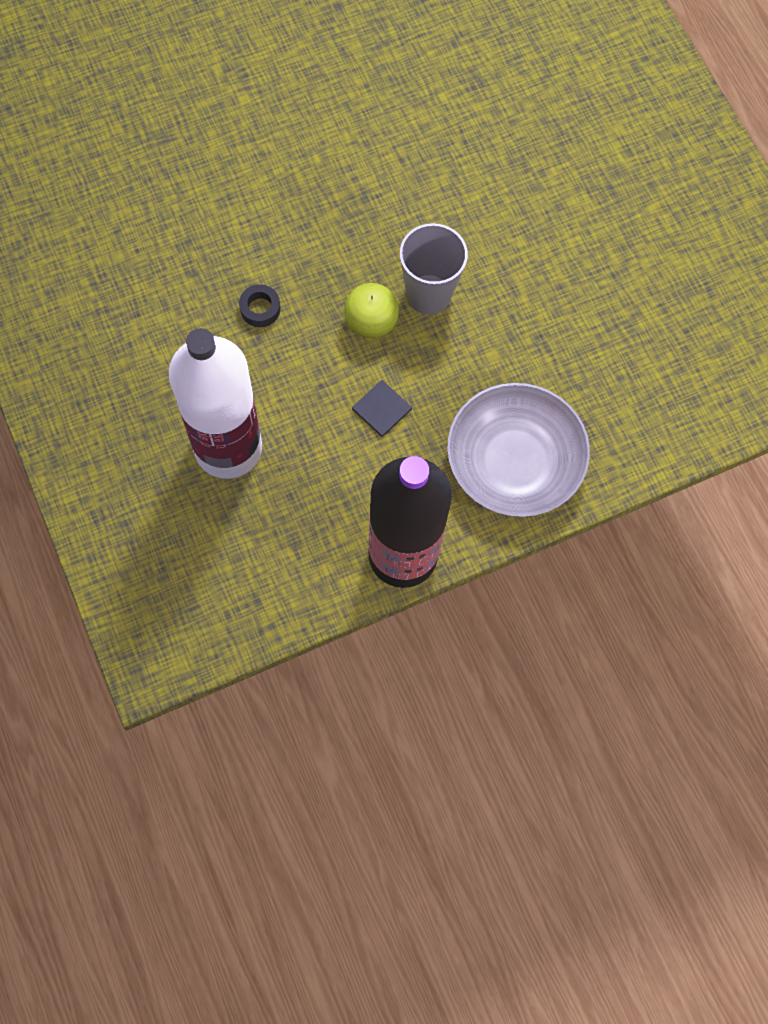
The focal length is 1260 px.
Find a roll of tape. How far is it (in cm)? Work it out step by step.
Pixel: (259, 294)
Opposite edges: (255, 285), (264, 326)
Span in the image = sqrt((264 - 255)^2 + (326 - 285)^2) = 42 px
Physical span ≈ 5.9 cm
Distance = focal length * physical span / span in the image = 1260 * 5.9 / 42 = 177.0 cm
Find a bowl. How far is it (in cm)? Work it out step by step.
Pixel: (518, 449)
Opposite edges: (448, 449), (589, 449)
Span in the image = 589 - 448 = 141 px
Physical span ≈ 17.9 cm
Distance = focal length * physical span / span in the image = 1260 * 17.9 / 141 = 160.0 cm
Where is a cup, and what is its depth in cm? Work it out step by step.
Pixel: (432, 263)
Opposite edges: (429, 224), (442, 310)
Span in the image = sqrt((442 - 429)^2 + (310 - 224)^2) = 87 px
Physical span ≈ 11.8 cm
Distance = focal length * physical span / span in the image = 1260 * 11.8 / 87 = 170.9 cm
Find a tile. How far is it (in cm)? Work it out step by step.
Pixel: (382, 408)
Opposite edges: (367, 393), (396, 422)
Span in the image = sqrt((396 - 367)^2 + (422 - 393)^2) = 41 px
Physical span ≈ 5.6 cm
Distance = focal length * physical span / span in the image = 1260 * 5.6 / 41 = 172.1 cm
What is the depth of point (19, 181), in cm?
173.6
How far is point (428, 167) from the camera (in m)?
1.758
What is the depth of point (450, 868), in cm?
224.6
